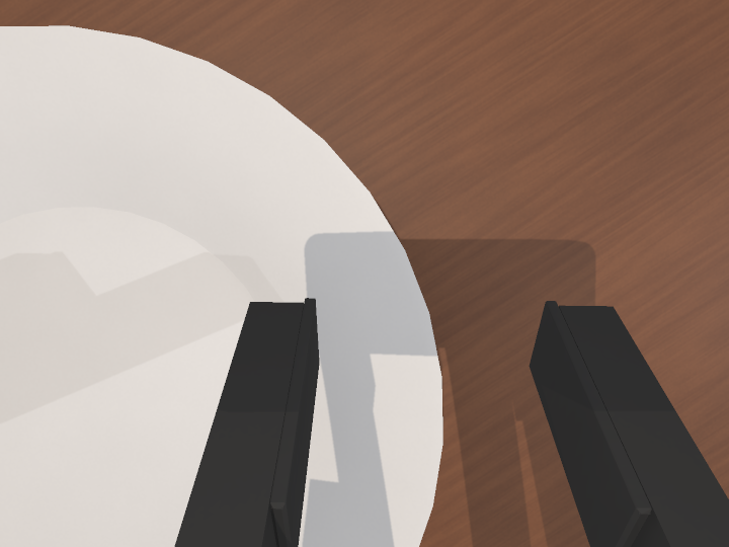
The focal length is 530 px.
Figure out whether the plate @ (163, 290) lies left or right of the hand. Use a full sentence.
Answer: To reach the plate @ (163, 290), the hand has to go left.
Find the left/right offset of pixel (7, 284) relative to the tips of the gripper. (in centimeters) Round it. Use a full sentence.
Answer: The sideways correction needed to align the end effector with pixel (7, 284) is 10cm to the left.
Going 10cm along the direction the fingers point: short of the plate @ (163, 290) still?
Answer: No
